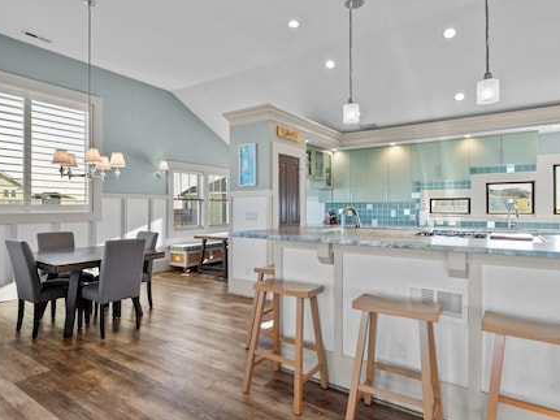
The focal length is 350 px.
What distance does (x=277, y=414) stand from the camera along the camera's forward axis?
2.06 m

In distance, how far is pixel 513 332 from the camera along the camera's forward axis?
5.11ft

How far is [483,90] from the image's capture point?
213cm

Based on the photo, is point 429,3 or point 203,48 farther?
point 203,48

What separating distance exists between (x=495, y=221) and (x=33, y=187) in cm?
666

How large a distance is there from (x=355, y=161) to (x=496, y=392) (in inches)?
193

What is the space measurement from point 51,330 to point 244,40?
3.84m

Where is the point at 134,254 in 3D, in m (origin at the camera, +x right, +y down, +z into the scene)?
(-1.42, 0.43, 3.40)

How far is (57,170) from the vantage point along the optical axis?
4995 millimetres

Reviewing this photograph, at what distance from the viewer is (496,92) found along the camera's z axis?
2099 millimetres

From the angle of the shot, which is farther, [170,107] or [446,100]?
[170,107]

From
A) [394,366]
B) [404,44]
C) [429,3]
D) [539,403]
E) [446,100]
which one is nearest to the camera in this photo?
[539,403]

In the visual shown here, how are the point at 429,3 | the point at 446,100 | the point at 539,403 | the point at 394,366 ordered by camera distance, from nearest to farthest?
1. the point at 539,403
2. the point at 394,366
3. the point at 429,3
4. the point at 446,100

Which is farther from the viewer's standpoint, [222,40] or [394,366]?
[222,40]

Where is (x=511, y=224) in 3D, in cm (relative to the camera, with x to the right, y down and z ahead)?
(334, 20, 508)

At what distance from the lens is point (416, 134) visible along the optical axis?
18.0 ft

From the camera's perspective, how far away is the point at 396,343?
217 cm

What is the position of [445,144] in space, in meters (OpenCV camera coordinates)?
(2.59, -1.03, 5.47)

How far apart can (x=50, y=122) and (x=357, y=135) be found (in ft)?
15.5

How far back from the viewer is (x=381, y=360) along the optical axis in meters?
2.22

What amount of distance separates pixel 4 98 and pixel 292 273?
453 centimetres

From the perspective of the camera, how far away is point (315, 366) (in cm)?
241

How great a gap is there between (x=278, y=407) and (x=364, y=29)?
3775mm
